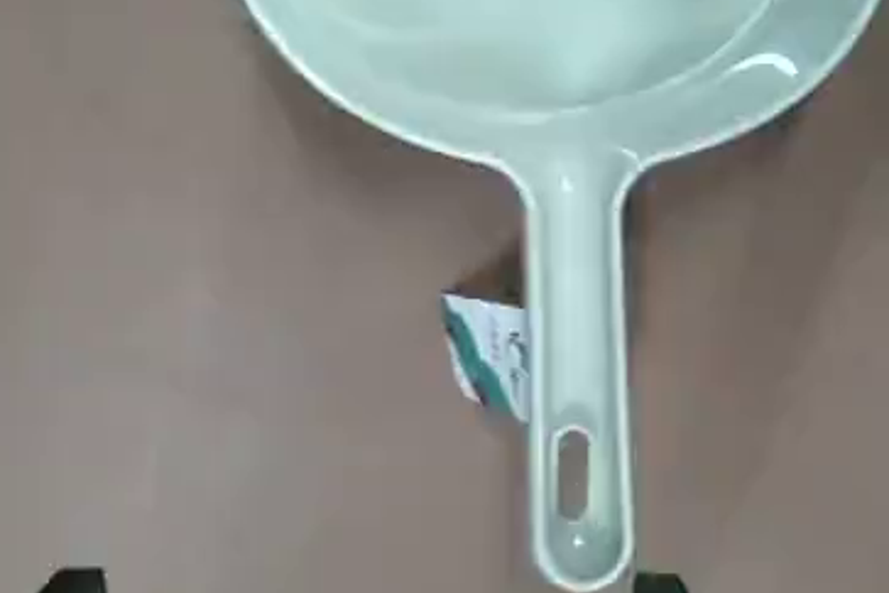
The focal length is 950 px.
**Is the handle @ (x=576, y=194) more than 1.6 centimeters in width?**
Yes.

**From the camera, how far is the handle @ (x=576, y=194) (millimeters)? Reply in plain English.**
The depth of the handle @ (x=576, y=194) is 295 millimeters.

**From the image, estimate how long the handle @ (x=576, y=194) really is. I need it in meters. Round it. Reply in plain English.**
The overall length of the handle @ (x=576, y=194) works out to 0.13 meters.

